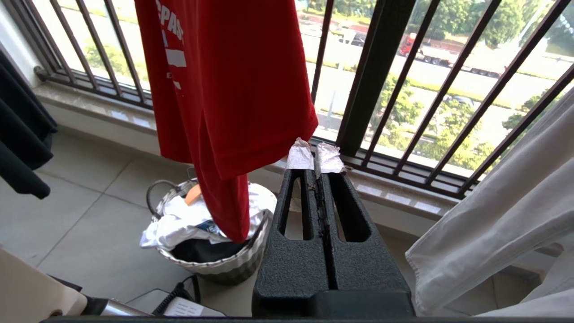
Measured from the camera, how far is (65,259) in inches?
47.05

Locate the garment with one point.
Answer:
(223, 90)

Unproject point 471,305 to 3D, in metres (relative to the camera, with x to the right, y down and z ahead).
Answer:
(0.754, 0.579, 1.179)

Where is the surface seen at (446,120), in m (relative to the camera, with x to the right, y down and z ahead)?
(0.508, -0.138, 0.918)

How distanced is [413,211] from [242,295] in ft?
2.389

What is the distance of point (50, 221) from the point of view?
4.223 ft

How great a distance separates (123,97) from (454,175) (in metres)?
1.467

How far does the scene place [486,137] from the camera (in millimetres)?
920

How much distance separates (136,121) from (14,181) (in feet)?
2.142

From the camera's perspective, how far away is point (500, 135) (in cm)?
90.3

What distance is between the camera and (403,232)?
3.884ft

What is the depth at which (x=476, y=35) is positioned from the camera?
2.376ft

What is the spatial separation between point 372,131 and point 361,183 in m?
0.216

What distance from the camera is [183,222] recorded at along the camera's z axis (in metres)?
0.948

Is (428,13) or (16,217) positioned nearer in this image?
(428,13)

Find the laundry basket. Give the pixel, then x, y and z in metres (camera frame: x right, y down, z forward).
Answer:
[211,260], at (-0.232, 0.300, 0.899)

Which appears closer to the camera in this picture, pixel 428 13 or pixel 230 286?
pixel 428 13

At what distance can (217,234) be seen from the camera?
93.1cm
